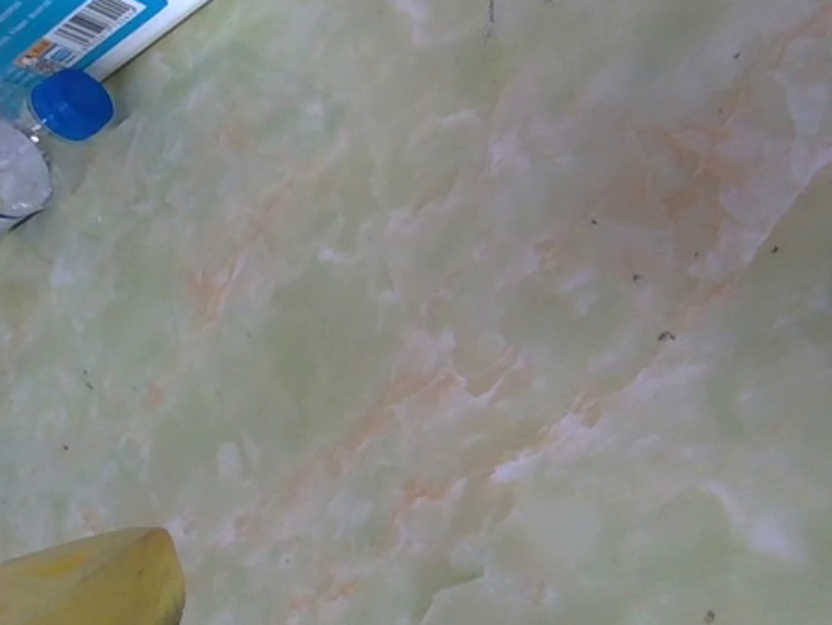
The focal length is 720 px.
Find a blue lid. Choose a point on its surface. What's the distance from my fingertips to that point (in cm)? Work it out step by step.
Where the fingertips would meet: at (534, 555), depth ≈ 9.3 cm
Blue lid: at (69, 100), depth ≈ 32.8 cm
Forward = object depth − fingertip depth = 32.8 − 9.3 = 23.5 cm
Right of the fingertips ≈ -20.9 cm
Down from the fingertips ≈ -11.6 cm
Distance = √(forward² + right² + down²) = √(23.5² + (-20.9)² + (-11.6)²) = 33.5 cm
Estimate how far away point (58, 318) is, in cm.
35.2
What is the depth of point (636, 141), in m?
0.216
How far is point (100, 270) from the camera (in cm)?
34.2
